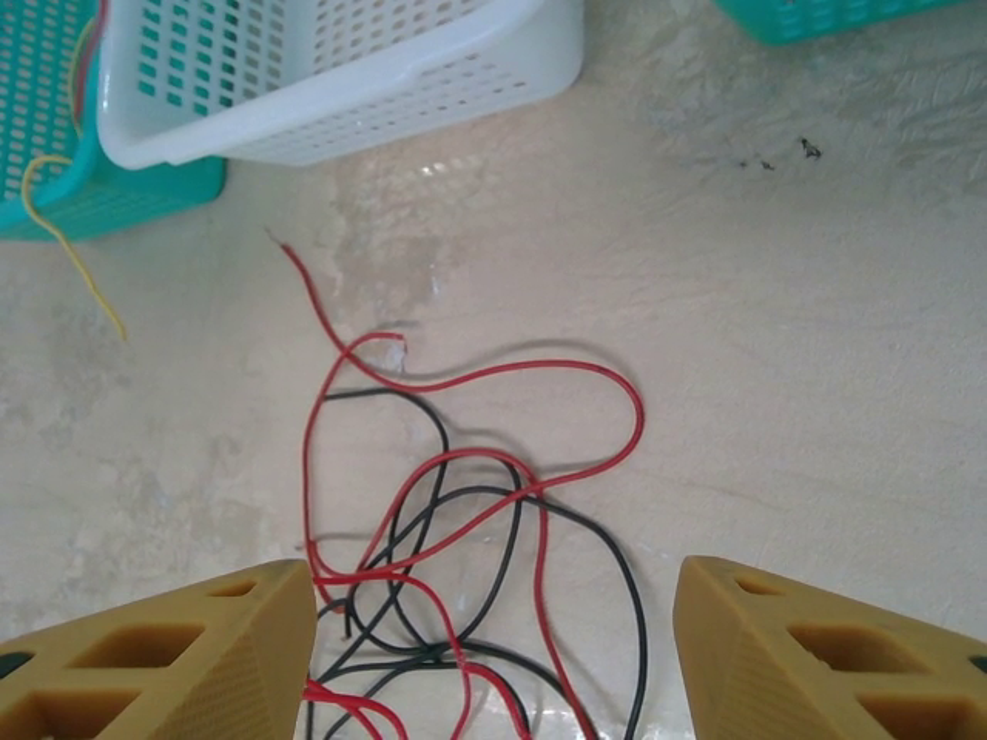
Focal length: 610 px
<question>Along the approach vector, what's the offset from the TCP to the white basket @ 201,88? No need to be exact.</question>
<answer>about 0.31 m</answer>
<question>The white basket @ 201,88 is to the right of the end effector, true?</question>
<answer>no</answer>
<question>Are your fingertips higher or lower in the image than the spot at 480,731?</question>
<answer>higher</answer>
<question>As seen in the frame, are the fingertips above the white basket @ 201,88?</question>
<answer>no</answer>
